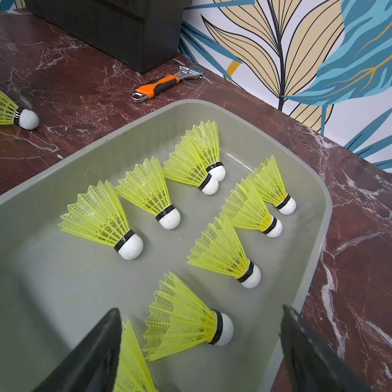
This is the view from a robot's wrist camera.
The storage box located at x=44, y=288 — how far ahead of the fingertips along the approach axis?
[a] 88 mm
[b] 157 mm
[a] 88 mm

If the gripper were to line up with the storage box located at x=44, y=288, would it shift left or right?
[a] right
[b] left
[b] left

